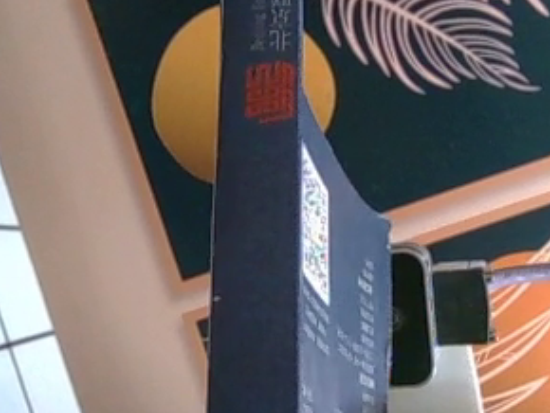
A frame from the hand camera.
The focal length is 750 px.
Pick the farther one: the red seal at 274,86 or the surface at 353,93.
surface at 353,93
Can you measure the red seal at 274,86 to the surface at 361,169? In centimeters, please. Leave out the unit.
66.4
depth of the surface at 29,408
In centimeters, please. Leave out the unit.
57.3
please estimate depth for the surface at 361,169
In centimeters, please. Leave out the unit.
74.3
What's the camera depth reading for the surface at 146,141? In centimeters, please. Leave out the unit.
76.3
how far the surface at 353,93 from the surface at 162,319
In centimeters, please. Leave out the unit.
29.1
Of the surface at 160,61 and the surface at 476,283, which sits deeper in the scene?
surface at 160,61
